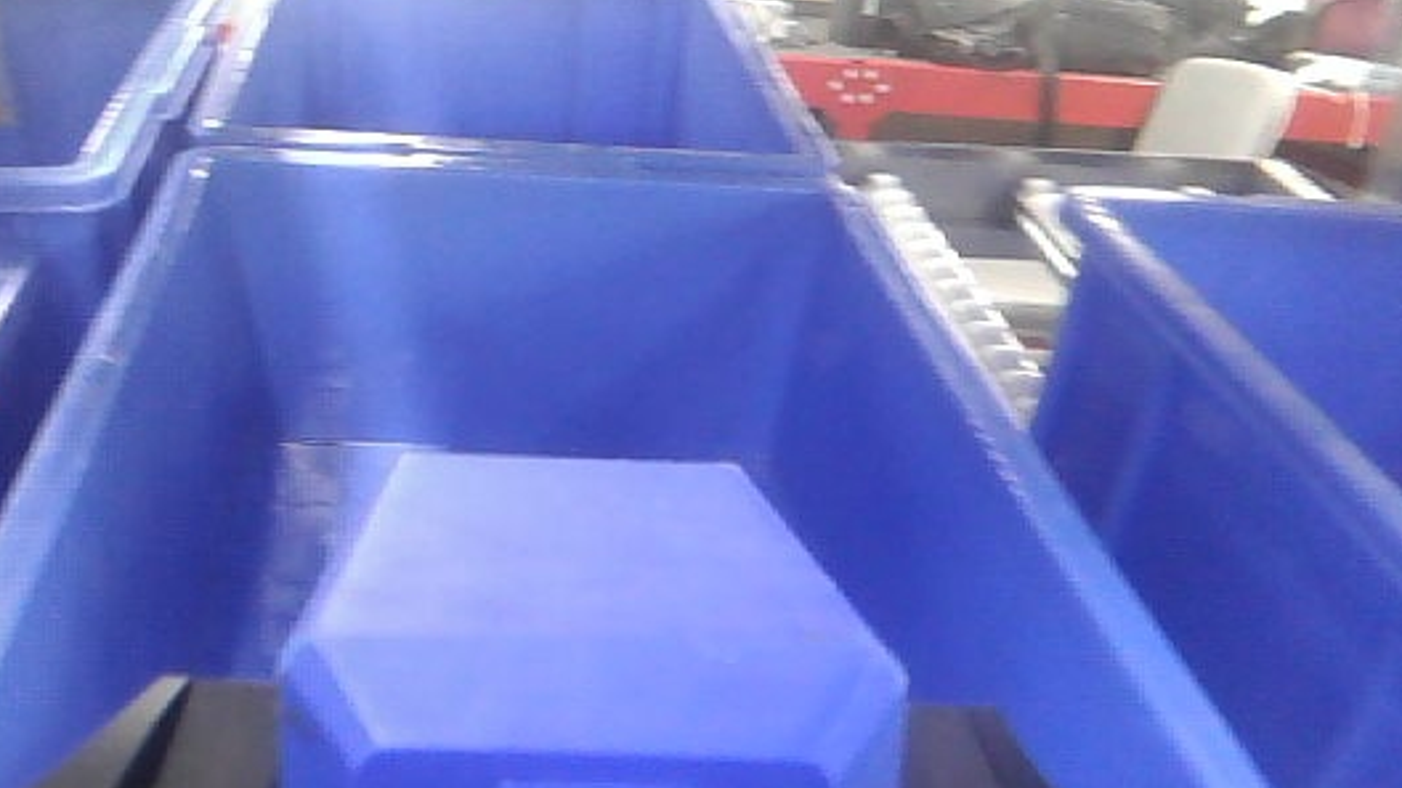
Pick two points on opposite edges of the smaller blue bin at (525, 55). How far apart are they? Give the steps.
Real size ≈ 33.1 cm
Edge pixels: (231, 40), (777, 68)
Apparent size = √((777 − 231)² + (68 − 40)²) = 547 px
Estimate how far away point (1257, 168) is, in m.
1.209
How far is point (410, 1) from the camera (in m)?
1.038
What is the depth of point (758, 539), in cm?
11.0
